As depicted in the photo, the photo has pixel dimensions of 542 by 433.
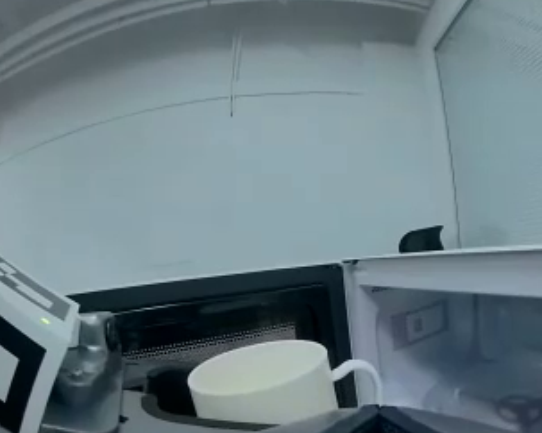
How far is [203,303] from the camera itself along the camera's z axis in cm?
27.1

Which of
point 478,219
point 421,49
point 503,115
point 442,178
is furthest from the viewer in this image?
point 421,49

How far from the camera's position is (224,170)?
1.955 metres

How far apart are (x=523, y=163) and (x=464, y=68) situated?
2.612ft

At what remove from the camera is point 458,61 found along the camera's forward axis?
1356 mm

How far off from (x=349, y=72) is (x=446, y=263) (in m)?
2.201

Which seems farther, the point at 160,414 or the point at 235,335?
the point at 235,335

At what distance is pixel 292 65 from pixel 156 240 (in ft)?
5.154

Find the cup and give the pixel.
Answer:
(262,382)

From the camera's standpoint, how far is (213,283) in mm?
274

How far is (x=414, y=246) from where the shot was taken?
4.750ft

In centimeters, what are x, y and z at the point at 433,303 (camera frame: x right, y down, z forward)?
(26.2, 13.8, 37.2)

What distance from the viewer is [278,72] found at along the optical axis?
81.60 inches

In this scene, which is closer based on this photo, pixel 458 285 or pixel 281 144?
pixel 458 285

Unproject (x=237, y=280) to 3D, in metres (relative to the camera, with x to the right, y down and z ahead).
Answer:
(-0.036, 0.062, 0.278)

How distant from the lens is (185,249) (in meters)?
1.883

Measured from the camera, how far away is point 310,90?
2.007m

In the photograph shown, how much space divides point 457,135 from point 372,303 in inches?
64.73
